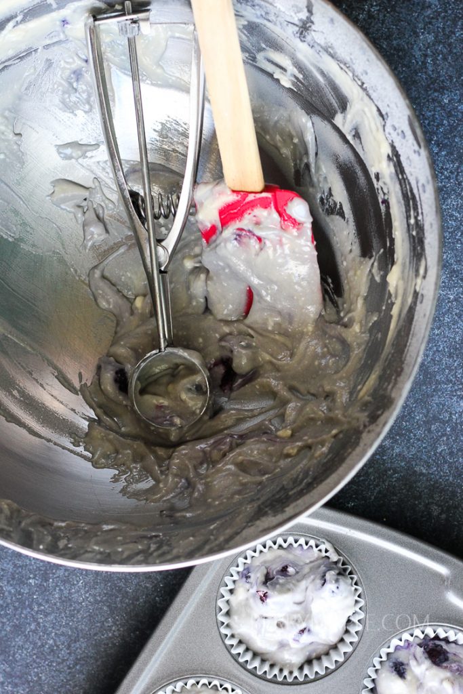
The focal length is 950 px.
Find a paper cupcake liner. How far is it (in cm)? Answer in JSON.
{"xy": [309, 665], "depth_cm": 45.0}
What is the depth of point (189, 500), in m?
0.40
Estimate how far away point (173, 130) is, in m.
0.44
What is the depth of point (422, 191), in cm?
36.4
